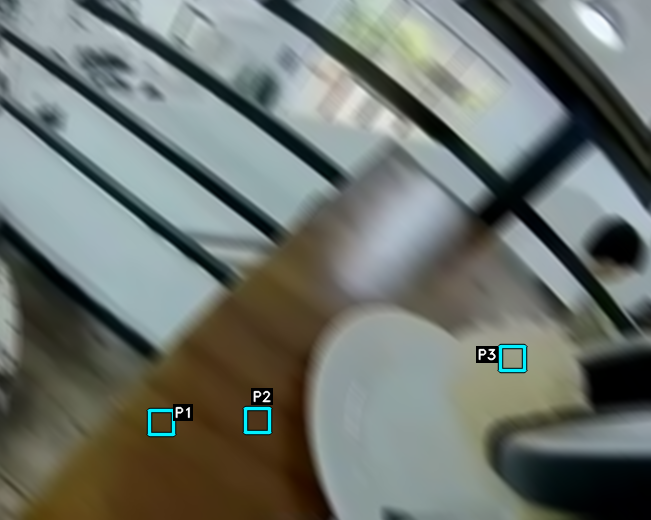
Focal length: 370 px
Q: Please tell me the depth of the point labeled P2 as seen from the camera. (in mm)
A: About 117 mm
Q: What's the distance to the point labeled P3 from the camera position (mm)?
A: About 110 mm
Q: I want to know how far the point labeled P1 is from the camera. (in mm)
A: About 98 mm
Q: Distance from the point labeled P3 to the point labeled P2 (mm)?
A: About 88 mm
